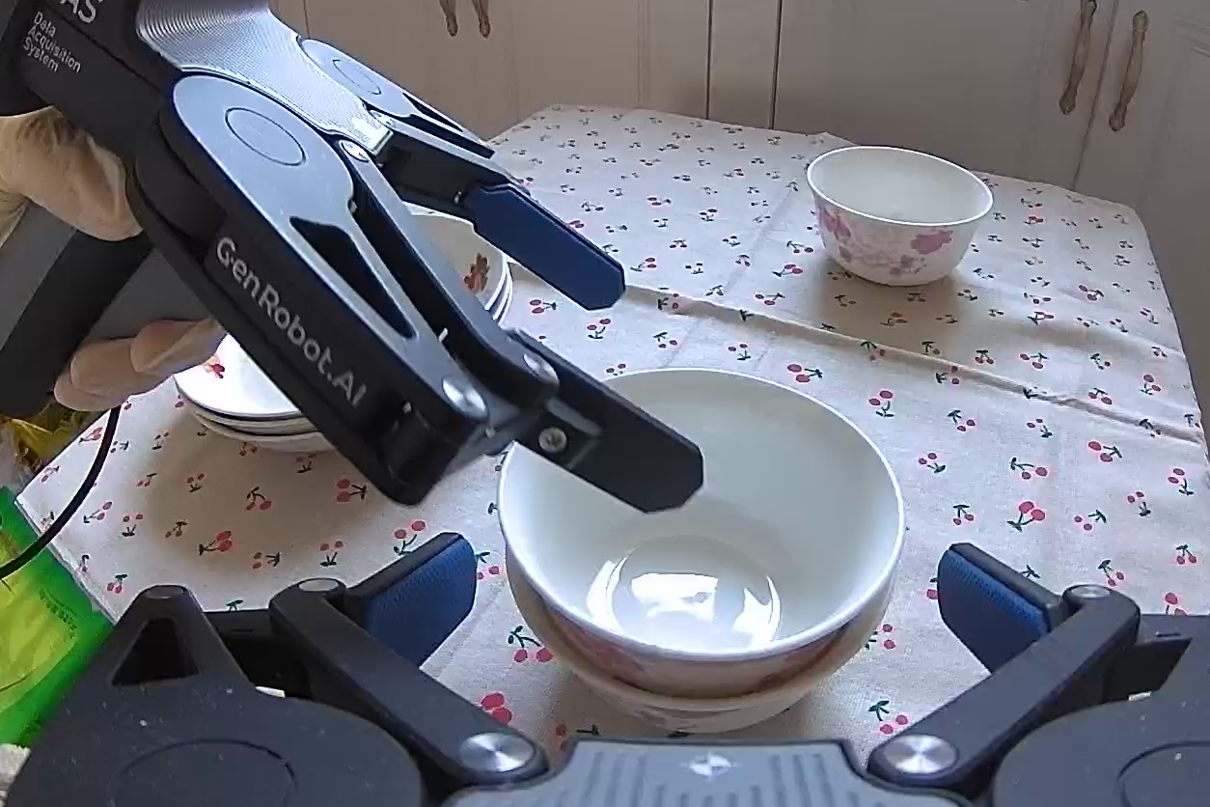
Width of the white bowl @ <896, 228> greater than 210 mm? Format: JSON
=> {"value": false}
